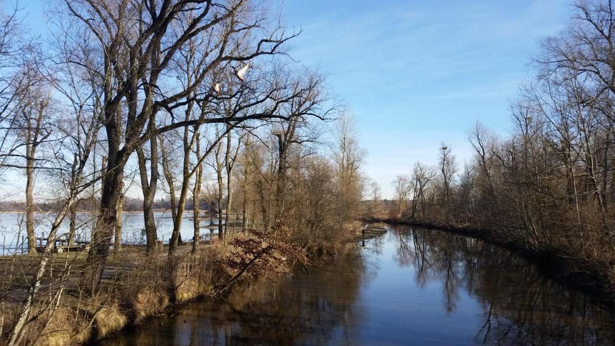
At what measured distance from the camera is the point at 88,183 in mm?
6766

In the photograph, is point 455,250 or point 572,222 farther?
point 455,250

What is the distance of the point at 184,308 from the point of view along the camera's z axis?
12102 millimetres

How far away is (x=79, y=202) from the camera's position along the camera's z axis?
7.65 m

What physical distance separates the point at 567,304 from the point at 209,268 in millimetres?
12845

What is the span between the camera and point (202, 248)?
15.2 meters

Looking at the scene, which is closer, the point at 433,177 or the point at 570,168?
the point at 570,168

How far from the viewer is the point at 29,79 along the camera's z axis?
782 cm

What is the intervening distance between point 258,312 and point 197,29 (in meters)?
8.81

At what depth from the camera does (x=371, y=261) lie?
2395 cm

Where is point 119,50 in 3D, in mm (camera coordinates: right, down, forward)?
(-4332, -2816, 8891)

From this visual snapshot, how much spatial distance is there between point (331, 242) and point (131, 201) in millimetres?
16325

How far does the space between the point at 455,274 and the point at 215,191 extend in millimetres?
25889

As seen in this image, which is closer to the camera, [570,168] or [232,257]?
[232,257]

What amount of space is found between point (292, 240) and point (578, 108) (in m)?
15.4

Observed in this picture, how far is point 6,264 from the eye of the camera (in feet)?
21.7

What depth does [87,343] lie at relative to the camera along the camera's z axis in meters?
8.79

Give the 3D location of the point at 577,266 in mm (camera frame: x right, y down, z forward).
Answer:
(11454, 3968, 16391)

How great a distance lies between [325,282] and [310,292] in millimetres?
2047

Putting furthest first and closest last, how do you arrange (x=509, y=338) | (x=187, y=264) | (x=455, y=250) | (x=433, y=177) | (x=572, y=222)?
(x=433, y=177)
(x=455, y=250)
(x=572, y=222)
(x=187, y=264)
(x=509, y=338)

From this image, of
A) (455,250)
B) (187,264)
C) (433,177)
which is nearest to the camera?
(187,264)

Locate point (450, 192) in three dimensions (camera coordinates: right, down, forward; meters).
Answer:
(20.84, 2.84, 56.28)

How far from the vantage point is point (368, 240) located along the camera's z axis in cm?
3719
